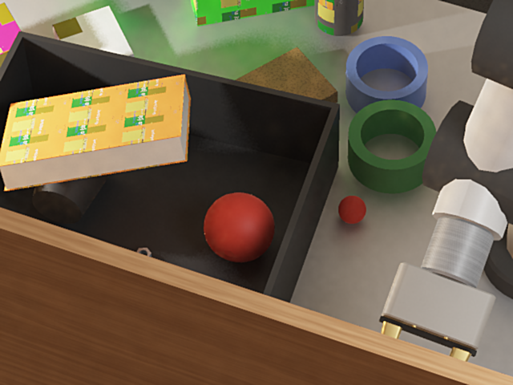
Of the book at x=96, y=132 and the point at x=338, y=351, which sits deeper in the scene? the book at x=96, y=132
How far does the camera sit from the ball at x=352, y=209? 7.3 feet
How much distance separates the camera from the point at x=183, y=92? 7.1 feet
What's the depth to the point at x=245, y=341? 5.4 feet
